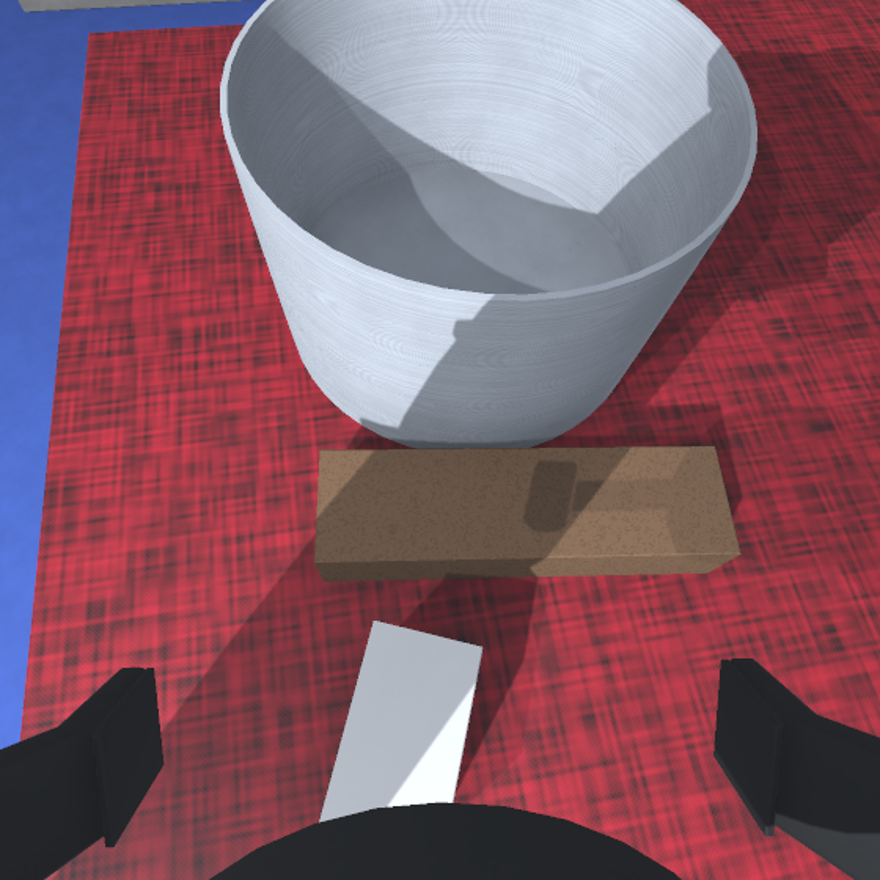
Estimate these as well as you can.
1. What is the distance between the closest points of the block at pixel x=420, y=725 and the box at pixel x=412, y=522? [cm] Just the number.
4
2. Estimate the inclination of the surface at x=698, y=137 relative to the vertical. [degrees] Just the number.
1
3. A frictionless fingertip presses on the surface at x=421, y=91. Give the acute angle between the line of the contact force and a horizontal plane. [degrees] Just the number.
2
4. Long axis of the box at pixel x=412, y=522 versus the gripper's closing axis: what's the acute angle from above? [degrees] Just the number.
1
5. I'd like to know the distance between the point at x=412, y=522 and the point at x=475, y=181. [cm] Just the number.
29
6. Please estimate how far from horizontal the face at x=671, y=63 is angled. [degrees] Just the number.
89
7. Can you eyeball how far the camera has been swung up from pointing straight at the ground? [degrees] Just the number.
26
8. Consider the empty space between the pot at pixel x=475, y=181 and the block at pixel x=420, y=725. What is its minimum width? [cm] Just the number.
12
